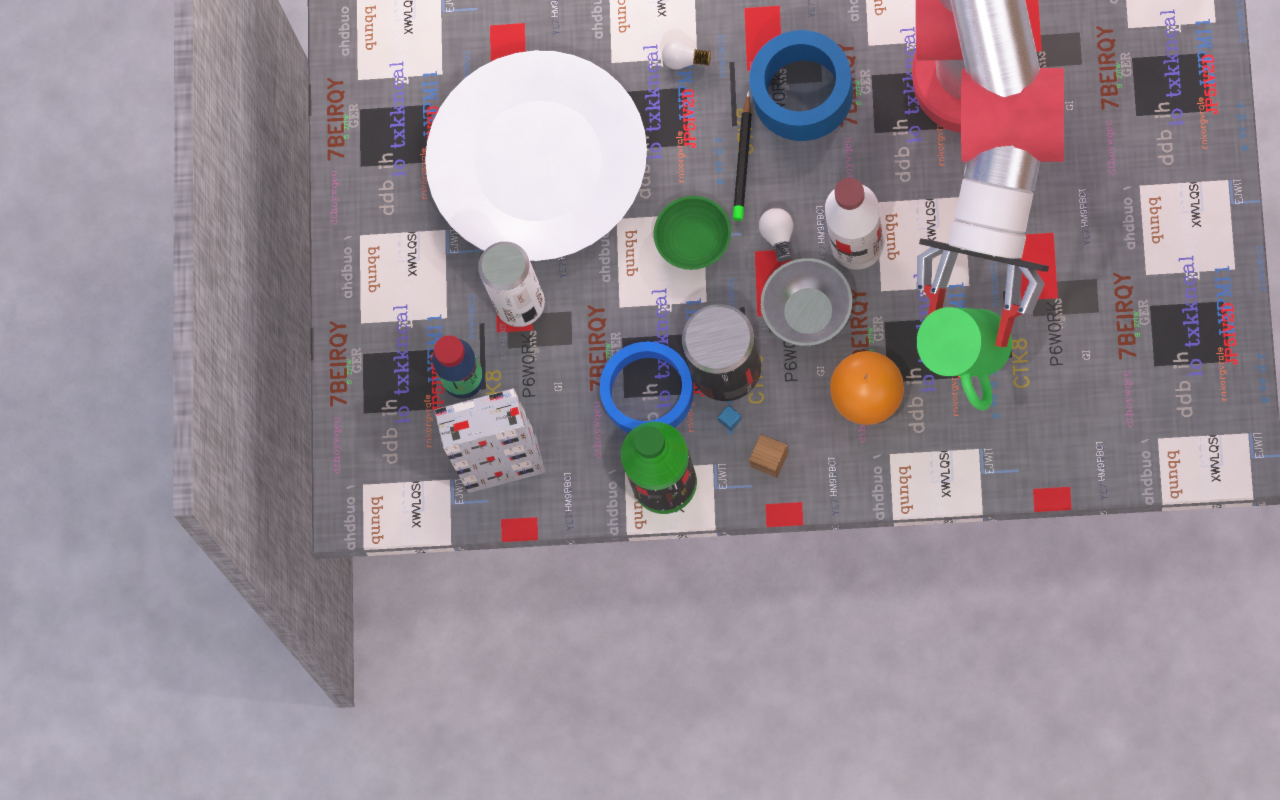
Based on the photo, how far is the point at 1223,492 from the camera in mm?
4010

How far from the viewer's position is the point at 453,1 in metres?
4.25

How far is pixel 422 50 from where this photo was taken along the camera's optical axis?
4237 millimetres

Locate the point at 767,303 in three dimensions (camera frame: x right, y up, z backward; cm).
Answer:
(13.3, 10.1, -409.2)

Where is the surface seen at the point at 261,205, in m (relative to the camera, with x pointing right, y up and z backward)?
(-0.422, 0.217, -4.365)

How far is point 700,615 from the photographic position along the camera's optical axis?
15.664 ft

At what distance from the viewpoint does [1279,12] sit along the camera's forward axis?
4.92m

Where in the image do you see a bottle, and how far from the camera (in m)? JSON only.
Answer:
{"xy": [854, 224], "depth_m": 3.994}

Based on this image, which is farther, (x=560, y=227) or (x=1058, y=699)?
(x=1058, y=699)

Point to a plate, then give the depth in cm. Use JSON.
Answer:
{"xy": [536, 154], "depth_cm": 418.5}

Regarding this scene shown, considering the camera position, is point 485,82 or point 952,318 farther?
point 485,82

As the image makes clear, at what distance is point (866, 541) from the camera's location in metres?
4.78

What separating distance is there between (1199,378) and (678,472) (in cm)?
55.5

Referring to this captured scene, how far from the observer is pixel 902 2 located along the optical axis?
4196 mm

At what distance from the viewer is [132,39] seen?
5.06 meters

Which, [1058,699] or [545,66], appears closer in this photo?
[545,66]

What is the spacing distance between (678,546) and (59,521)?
778 mm

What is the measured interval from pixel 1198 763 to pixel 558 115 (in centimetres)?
115.2

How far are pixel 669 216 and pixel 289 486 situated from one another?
594 millimetres
